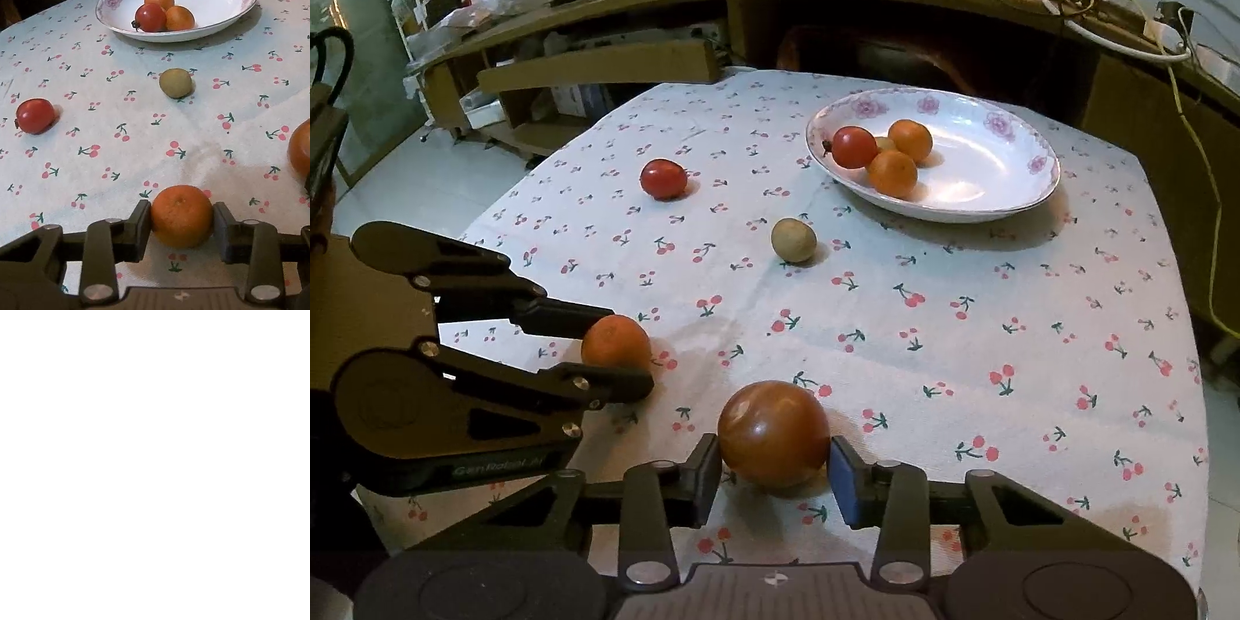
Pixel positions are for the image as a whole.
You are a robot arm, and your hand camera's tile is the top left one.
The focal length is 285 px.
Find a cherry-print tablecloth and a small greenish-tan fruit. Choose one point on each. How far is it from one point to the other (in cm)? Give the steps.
Cherry-print tablecloth: pixel (110, 159), depth ≈ 20.6 cm
Small greenish-tan fruit: pixel (175, 83), depth ≈ 22.4 cm
Gap across the image ≈ 7.6 cm
Depth gap = 22.4 − 20.6 = 1.8 cm
Straight-line distance = √(gap across the image² + depth gap²) = √(7.6² + 1.8²) = 7.8 cm
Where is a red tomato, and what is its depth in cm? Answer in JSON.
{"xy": [35, 116], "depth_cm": 21.6}
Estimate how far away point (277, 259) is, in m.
0.077
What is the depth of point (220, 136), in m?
0.207
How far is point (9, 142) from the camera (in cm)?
22.7
